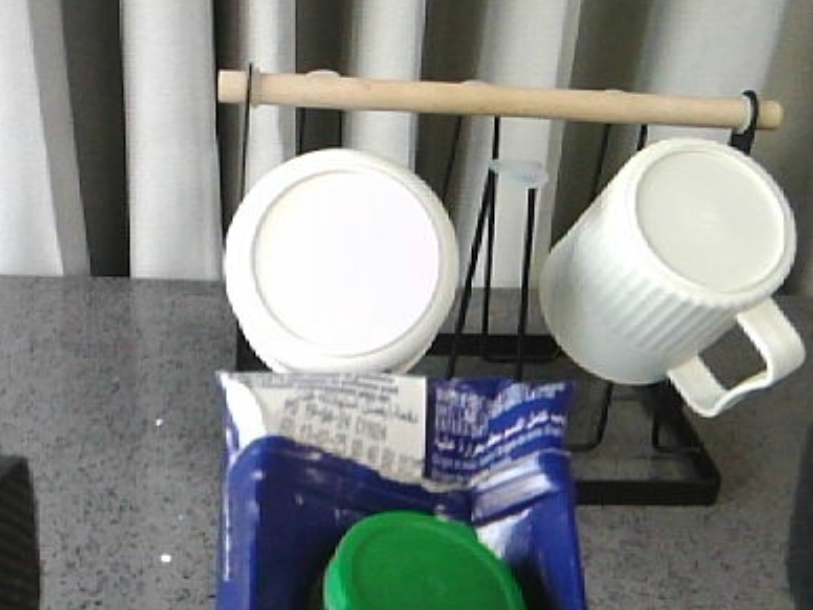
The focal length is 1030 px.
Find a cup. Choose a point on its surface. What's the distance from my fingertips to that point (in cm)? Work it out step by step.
Where the fingertips would meet: at (434, 543), depth ≈ 11.6 cm
Cup: at (682, 250), depth ≈ 39.3 cm
Forward = object depth - fingertip depth = 39.3 - 11.6 = 27.7 cm
Right of the fingertips ≈ 9.3 cm
Down from the fingertips ≈ -3.3 cm
Straight-line distance = √(forward² + right² + down²) = √(27.7² + 9.3² + (-3.3)²) = 29.4 cm
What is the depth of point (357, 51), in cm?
57.6
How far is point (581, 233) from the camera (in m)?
0.430
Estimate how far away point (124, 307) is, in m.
0.589
